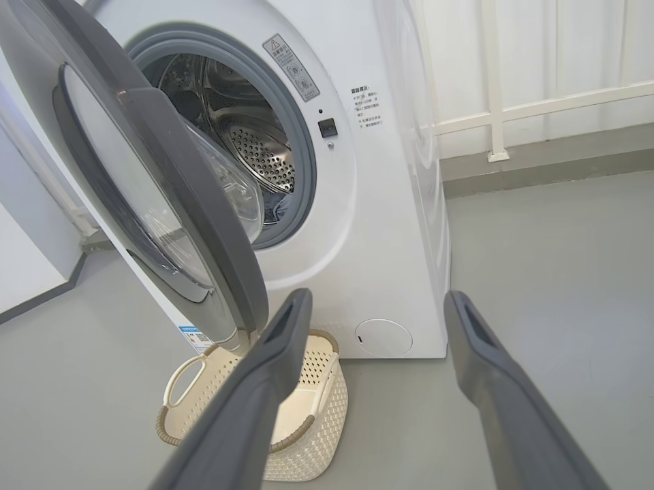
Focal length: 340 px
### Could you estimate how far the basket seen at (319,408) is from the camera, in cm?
Roughly 45.2 cm.

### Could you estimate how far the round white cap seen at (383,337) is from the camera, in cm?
Roughly 58.4 cm.

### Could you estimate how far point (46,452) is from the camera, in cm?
Roughly 74.5 cm.

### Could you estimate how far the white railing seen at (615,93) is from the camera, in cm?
Roughly 86.7 cm.

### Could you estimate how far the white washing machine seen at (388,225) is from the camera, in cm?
Roughly 45.9 cm.

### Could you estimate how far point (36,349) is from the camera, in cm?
Roughly 116.4 cm.

